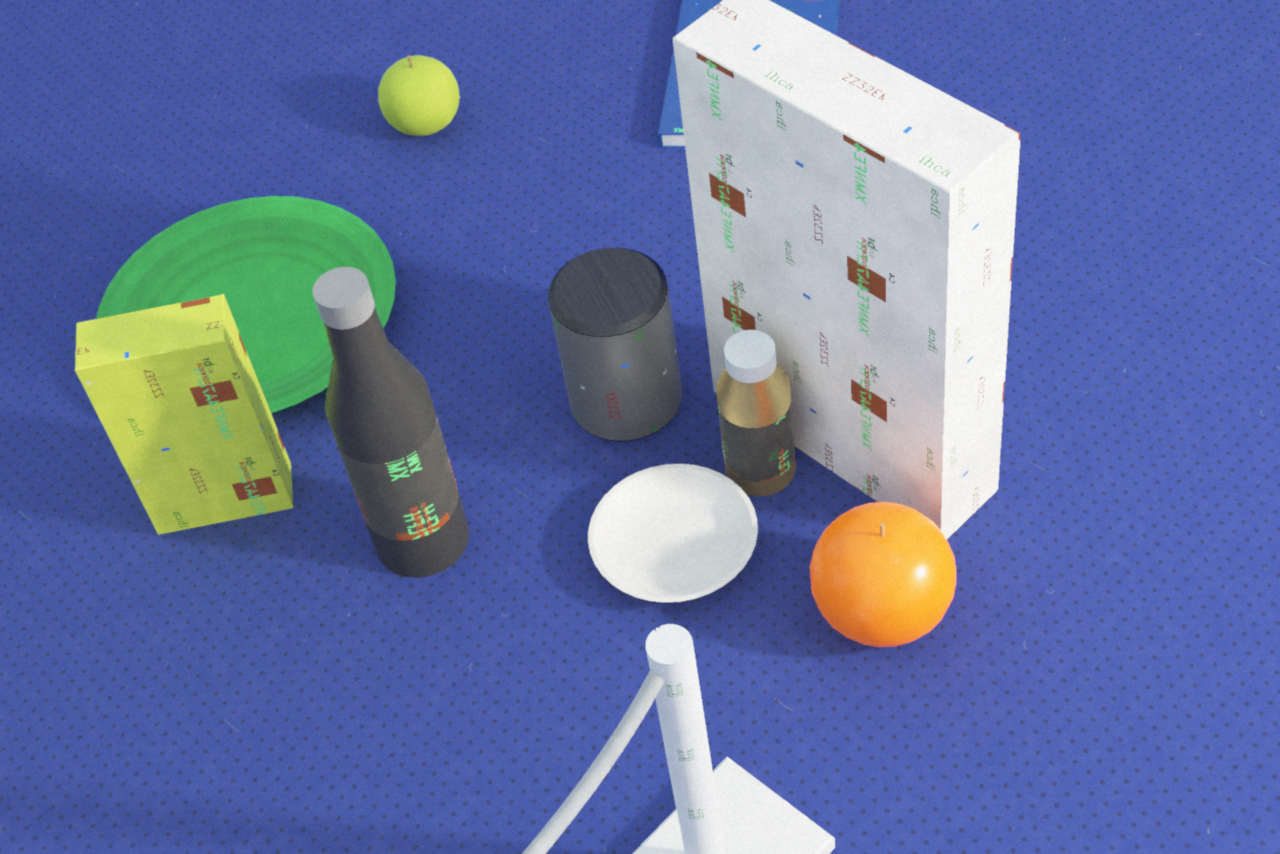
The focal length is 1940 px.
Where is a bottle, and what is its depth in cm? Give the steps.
Pixel: (388, 435)
Edge pixels: (335, 439), (432, 404)
Size in pixels = sqrt((432 - 335)^2 + (439 - 404)^2) = 103 px
Physical size: about 5.9 cm
Distance = focal length * physical size / size in pixels = 1940 * 5.9 / 103 = 111.1 cm
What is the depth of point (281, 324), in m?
1.34
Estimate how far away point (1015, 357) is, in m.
1.26
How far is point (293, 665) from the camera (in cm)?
117.0
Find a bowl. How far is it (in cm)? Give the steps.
Pixel: (672, 533)
Edge pixels: (589, 533), (757, 533)
Size in pixels = 757 - 589 = 168 px
Physical size: about 10.3 cm
Distance = focal length * physical size / size in pixels = 1940 * 10.3 / 168 = 118.9 cm
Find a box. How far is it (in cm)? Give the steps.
Pixel: (185, 413)
Edge pixels: (113, 444), (259, 386)
Size in pixels = sqrt((259 - 113)^2 + (444 - 386)^2) = 157 px
Physical size: about 9.4 cm
Distance = focal length * physical size / size in pixels = 1940 * 9.4 / 157 = 116.2 cm
